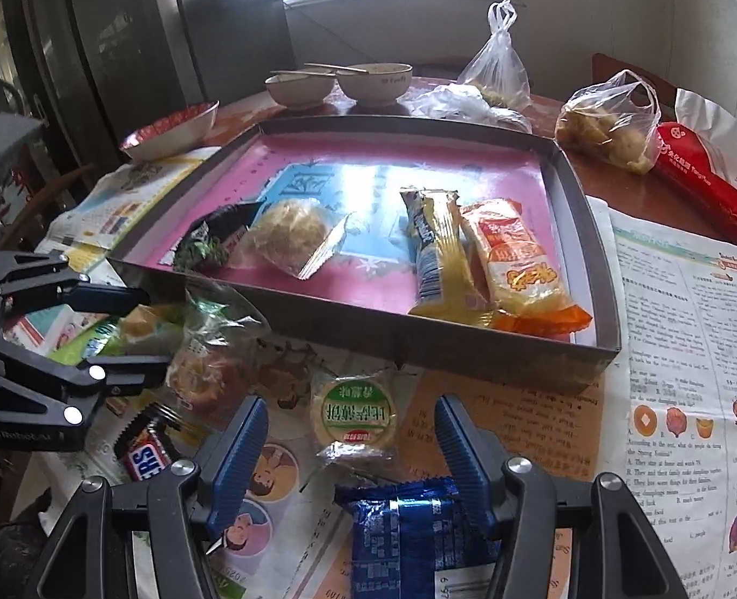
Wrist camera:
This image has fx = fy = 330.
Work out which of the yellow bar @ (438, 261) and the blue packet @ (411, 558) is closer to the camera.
The blue packet.

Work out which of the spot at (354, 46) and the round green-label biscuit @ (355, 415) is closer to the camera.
The round green-label biscuit @ (355, 415).

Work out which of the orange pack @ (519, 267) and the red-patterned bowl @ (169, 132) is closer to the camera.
The orange pack.

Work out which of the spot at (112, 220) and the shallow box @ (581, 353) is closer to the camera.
The shallow box @ (581, 353).

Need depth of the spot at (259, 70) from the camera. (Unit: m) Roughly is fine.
~0.94 m.

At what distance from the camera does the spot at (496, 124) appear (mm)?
~291 mm.

